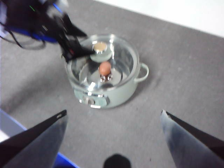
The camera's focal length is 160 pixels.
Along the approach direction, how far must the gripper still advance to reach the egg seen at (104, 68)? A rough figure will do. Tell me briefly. About 42 centimeters along the axis.
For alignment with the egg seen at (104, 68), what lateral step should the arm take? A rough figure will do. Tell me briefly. I'd say 3 centimeters left.
